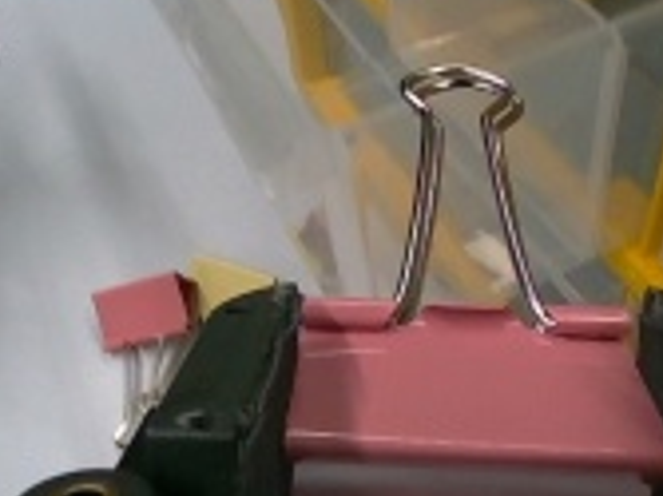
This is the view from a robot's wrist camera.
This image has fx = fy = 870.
Depth of the spot at pixel [129, 212] from the viewer? Tell me briefly.
44 cm or so.

What depth does the camera see the pink binder clip seen at [466, 410] at? Tell me briefly.
That's 8 cm.

How much distance separates the camera from the spot at pixel [379, 323]? Tell me briefly.
Estimated at 9 cm.

What is the distance between the camera and the spot at pixel [21, 263]? Tell me briefly.
Roughly 43 cm.

Depth estimate for the spot at pixel [375, 132], please. Tell me briefly.
I'd say 17 cm.

Say whether the spot at pixel [355, 450] sits closer to the lens than the spot at pixel [113, 390] does. Yes or no?
yes

